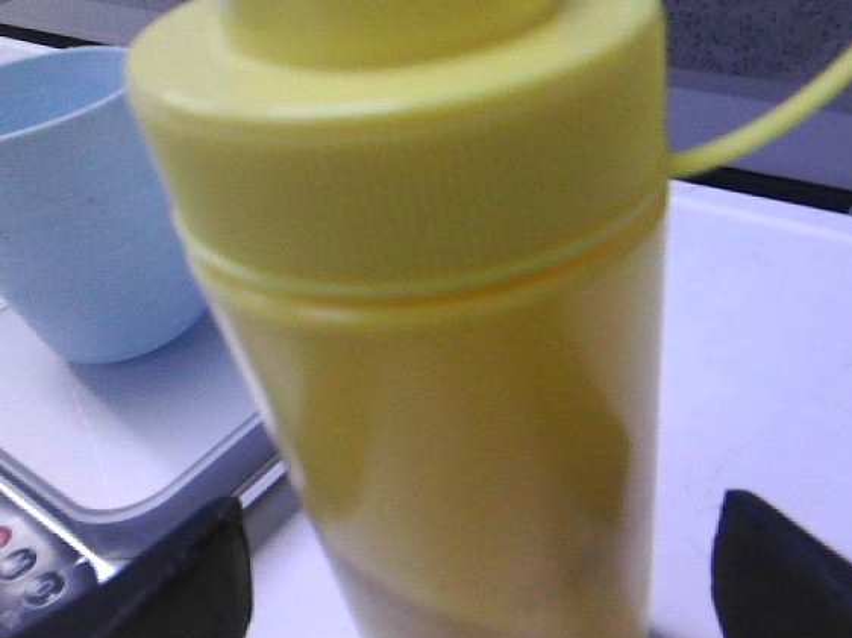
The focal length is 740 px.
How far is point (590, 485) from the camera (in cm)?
11.6
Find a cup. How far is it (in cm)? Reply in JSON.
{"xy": [96, 276], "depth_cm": 22.5}
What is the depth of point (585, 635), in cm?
13.7
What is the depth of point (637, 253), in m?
0.108
